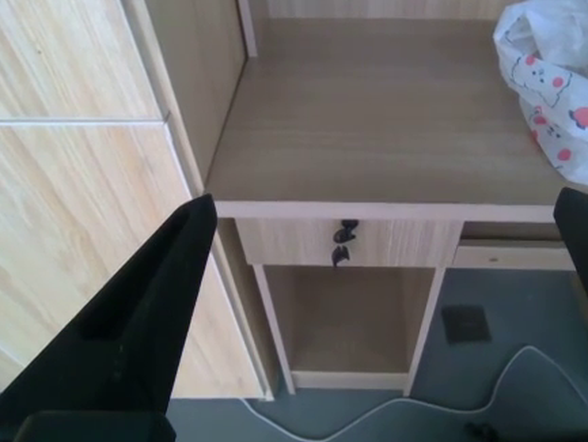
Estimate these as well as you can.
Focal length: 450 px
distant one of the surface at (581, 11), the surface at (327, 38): surface at (327, 38)
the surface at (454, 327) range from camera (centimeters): 110.0
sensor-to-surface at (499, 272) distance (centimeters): 119.4
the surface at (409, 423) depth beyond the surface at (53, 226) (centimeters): 40.3
